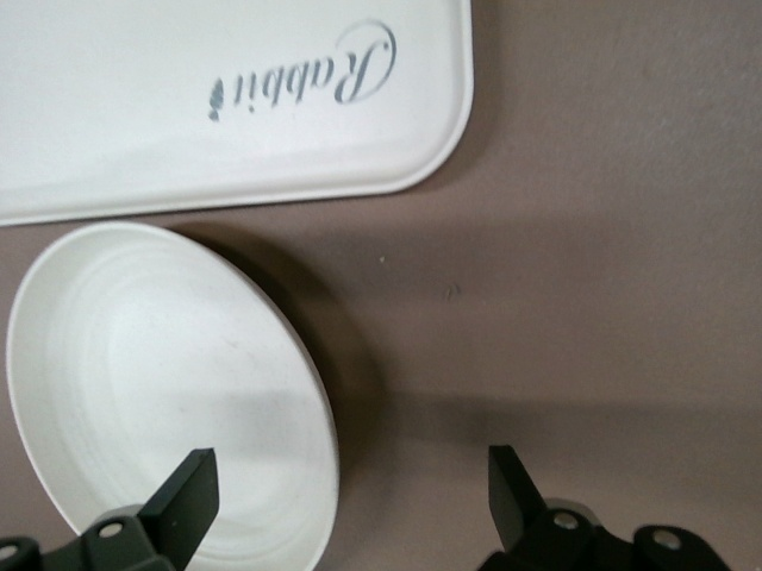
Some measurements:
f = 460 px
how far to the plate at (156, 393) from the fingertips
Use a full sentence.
From the fingertips, the distance to the plate at (156, 393) comes to 133 mm.

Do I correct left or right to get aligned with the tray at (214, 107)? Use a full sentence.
The lateral correction needed for the tray at (214, 107) is to the left.

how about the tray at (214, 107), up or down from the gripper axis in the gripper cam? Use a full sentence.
Seen from the hand camera, aiming at the tray at (214, 107) calls for a shift up.

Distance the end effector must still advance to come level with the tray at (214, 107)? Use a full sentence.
Moving straight along its axis, the tool tip reaches the level of the tray at (214, 107) after 47 mm.

